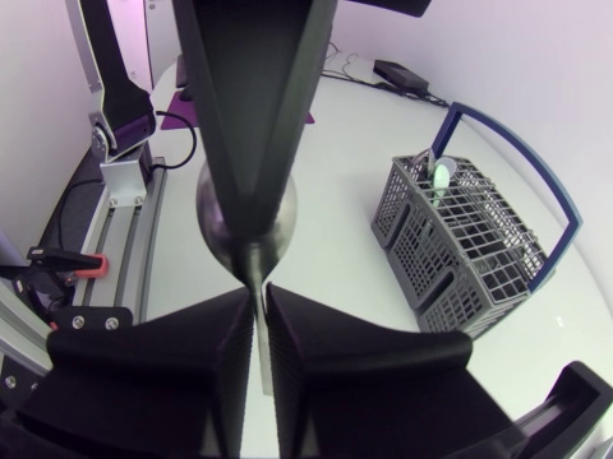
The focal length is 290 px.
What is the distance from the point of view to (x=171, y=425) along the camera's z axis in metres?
0.032

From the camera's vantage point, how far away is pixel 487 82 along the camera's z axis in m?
0.707

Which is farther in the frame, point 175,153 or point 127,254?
point 175,153

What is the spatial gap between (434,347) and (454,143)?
80.1 cm

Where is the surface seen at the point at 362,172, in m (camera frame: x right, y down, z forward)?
(0.104, -0.103, 0.522)

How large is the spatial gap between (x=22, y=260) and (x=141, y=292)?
52.19 inches

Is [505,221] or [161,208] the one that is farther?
[161,208]

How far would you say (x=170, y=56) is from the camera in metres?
1.962

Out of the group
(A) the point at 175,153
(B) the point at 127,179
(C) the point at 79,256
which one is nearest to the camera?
(C) the point at 79,256

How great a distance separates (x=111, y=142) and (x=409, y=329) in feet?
1.402

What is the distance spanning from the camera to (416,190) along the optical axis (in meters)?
0.303

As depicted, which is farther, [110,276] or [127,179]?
[127,179]

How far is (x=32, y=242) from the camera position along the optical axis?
1.032 metres

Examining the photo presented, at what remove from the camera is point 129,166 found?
315 millimetres

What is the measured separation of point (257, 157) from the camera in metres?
0.061

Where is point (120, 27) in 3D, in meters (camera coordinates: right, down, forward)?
(-1.507, -1.726, 1.628)

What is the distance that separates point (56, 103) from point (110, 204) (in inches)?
65.93

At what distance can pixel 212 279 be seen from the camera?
32.7 cm

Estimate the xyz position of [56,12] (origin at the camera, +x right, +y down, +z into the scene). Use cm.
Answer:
(-146.3, -134.3, 86.7)

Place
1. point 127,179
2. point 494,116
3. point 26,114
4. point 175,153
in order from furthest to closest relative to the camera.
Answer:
point 26,114
point 494,116
point 175,153
point 127,179

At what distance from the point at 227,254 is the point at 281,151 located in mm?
36

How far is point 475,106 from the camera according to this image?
787mm

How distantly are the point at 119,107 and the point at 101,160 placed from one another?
76 mm
